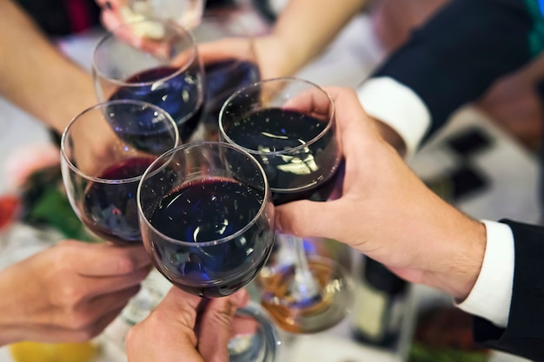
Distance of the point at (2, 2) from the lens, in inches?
It's roughly 32.0 in from the lens.
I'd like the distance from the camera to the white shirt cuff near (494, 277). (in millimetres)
It's about 581 mm away.
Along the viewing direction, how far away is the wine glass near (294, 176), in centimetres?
About 54.3 cm.
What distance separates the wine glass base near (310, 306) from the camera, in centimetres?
It's about 68.1 cm away.
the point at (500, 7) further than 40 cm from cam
yes
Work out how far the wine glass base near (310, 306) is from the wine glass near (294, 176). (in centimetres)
The distance is about 16.8 cm.
